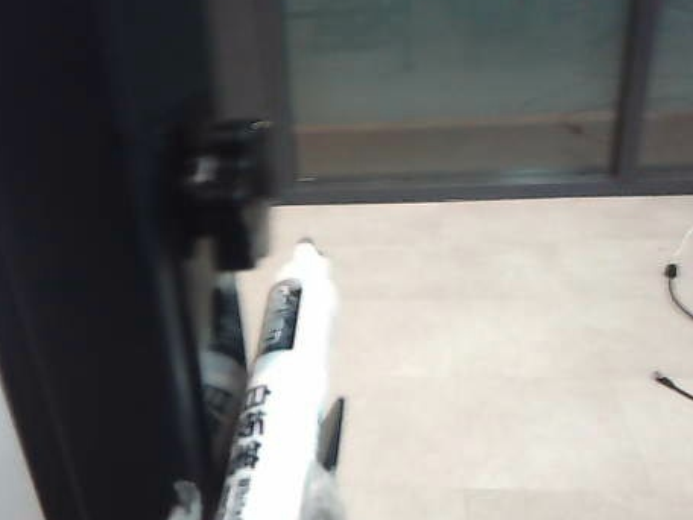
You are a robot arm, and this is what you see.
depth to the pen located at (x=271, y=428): 12 centimetres
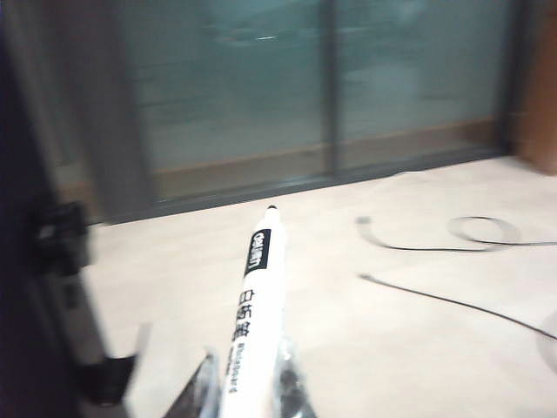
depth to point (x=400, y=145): 244 centimetres
